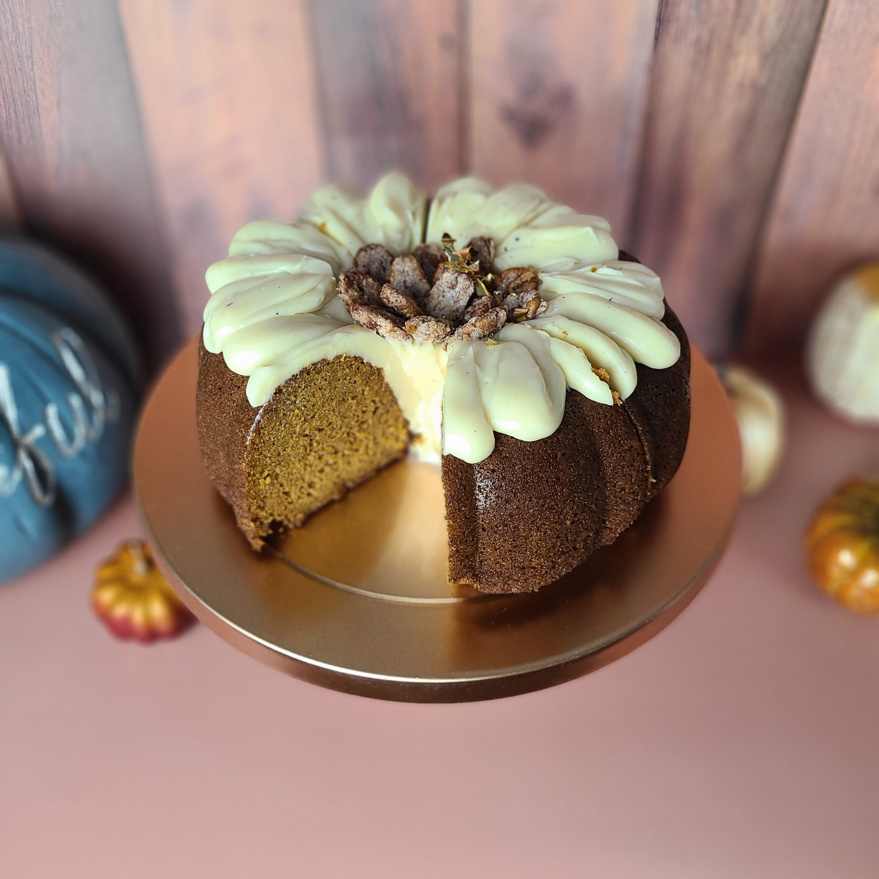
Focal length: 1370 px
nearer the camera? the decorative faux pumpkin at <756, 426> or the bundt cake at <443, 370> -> bundt cake
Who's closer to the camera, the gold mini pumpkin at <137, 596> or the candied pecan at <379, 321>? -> candied pecan
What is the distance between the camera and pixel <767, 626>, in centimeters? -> 82.5
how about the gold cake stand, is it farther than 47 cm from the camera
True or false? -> True.
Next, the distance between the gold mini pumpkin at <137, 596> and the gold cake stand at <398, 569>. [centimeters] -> 22.2
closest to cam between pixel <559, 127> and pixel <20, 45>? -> pixel <20, 45>
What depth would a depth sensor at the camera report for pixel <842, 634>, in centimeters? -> 82.0
